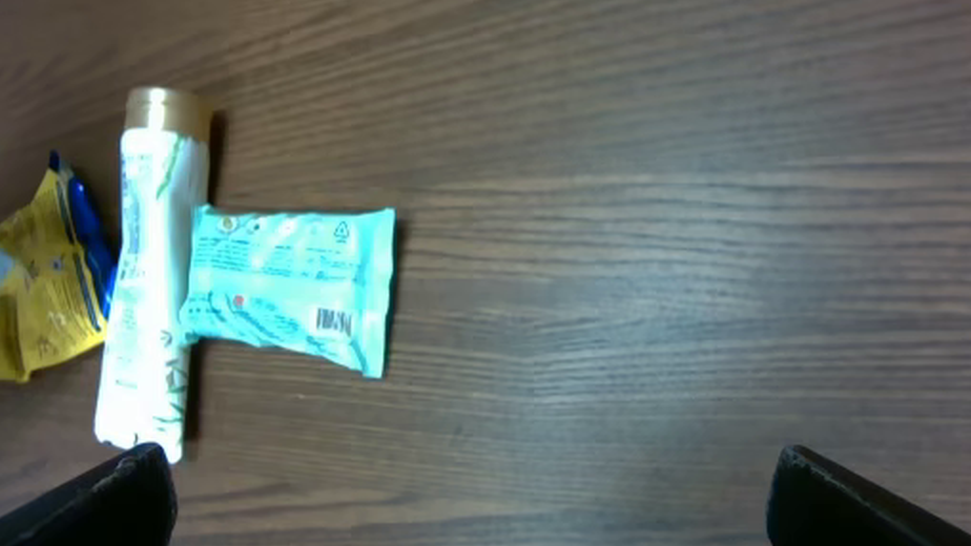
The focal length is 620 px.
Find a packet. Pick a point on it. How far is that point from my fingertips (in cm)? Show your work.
Where the fingertips would meet: pixel (466, 480), depth ≈ 9.5 cm
Packet: pixel (292, 268), depth ≈ 33.3 cm
Ahead = object depth - fingertip depth = 33.3 - 9.5 = 23.8 cm
Right of the fingertips ≈ -9.4 cm
Down from the fingertips ≈ -2.7 cm
Total distance = sqrt(ahead^2 + right^2 + down^2) = sqrt(23.8^2 + (-9.4)^2 + (-2.7)^2) = 25.7 cm
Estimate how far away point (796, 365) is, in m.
0.274
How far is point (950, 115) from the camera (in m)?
0.273
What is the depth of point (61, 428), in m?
0.395
